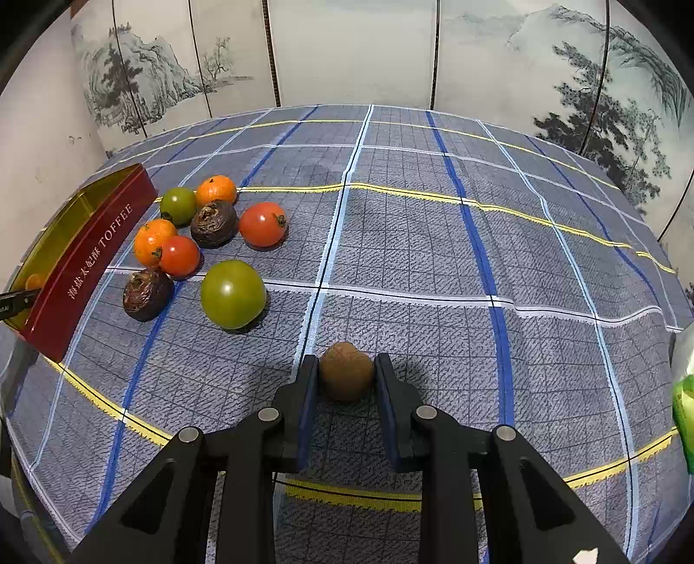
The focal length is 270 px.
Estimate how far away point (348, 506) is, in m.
0.087
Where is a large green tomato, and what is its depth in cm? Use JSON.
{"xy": [232, 290], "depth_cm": 12.1}
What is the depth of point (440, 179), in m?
0.227
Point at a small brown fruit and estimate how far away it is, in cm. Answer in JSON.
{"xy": [345, 368], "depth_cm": 10.7}
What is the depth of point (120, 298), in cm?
15.9
